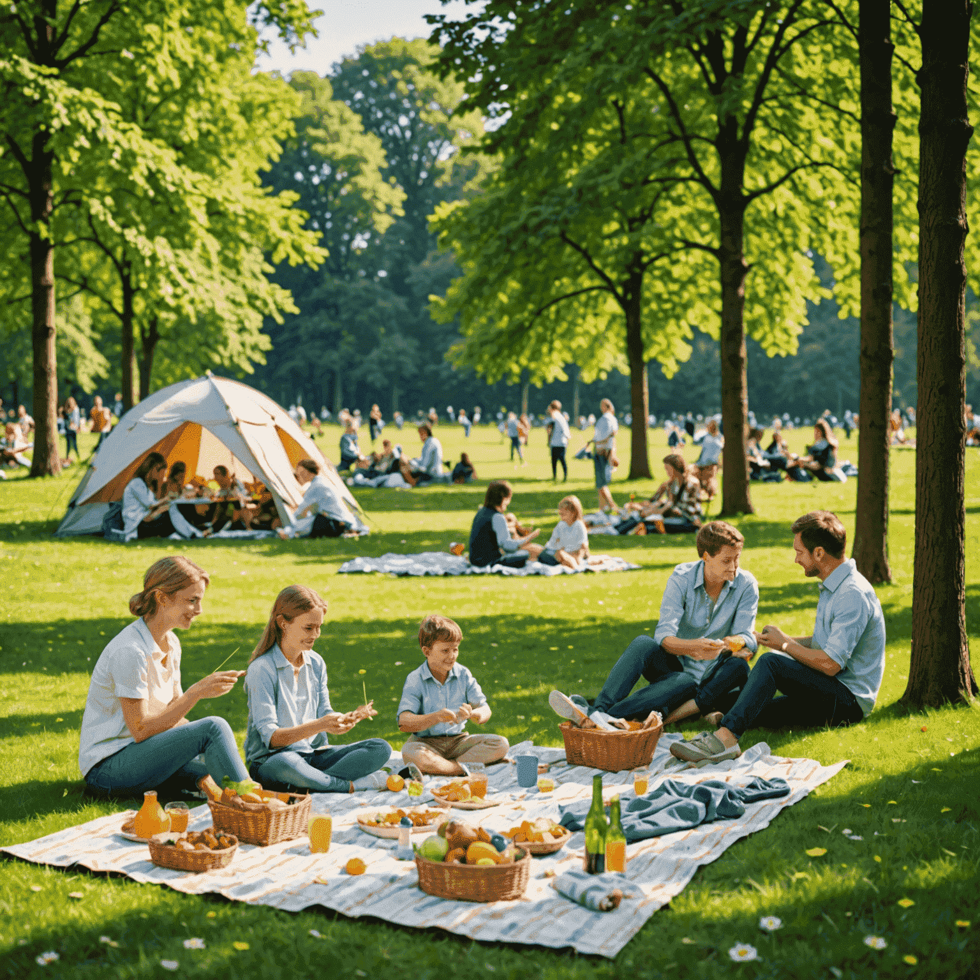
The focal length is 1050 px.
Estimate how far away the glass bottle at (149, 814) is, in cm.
506.6
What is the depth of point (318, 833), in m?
4.930
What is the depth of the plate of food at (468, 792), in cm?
574.6
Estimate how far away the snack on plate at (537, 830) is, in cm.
489.8
